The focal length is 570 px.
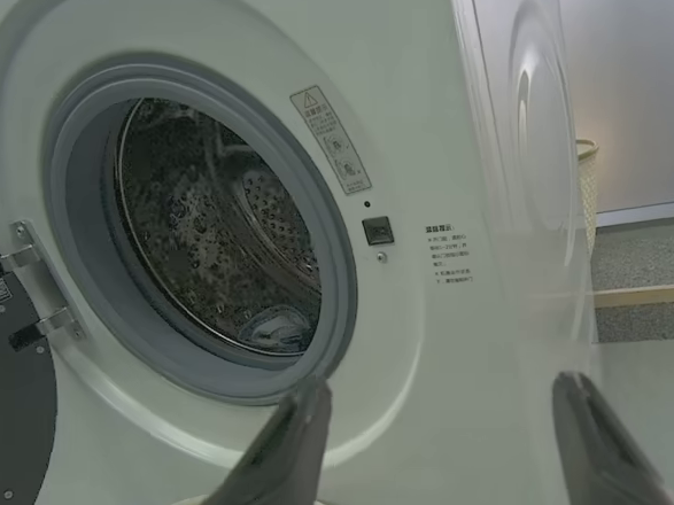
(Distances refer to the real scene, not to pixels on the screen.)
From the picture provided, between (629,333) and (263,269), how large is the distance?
72.8 centimetres

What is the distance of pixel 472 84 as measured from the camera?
38.7 cm

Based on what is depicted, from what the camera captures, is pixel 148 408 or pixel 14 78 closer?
pixel 14 78

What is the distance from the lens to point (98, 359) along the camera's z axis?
0.701m

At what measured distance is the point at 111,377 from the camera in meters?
0.704

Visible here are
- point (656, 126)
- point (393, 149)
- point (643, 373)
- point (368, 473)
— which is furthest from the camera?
point (656, 126)

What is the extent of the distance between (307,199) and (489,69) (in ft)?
0.576

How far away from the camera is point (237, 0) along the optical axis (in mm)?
431

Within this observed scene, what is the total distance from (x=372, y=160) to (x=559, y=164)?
299 millimetres

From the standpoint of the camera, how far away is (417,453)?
51.3 cm

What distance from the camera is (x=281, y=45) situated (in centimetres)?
43.8

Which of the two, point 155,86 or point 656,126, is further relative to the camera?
point 656,126

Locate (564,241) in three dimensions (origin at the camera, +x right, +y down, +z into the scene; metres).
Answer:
(0.264, -0.014, 0.633)

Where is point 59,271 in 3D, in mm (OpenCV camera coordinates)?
(-295, 23, 662)

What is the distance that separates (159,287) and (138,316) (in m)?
0.047

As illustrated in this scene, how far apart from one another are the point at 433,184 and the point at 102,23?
29.5 centimetres

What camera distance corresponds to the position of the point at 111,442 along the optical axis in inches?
29.17

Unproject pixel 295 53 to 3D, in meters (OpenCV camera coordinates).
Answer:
(-0.028, -0.143, 0.436)

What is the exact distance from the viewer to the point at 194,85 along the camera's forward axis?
1.609 feet

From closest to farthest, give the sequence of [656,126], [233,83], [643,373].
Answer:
1. [233,83]
2. [643,373]
3. [656,126]

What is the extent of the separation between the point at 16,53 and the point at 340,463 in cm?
47.0

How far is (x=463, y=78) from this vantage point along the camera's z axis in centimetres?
37.7
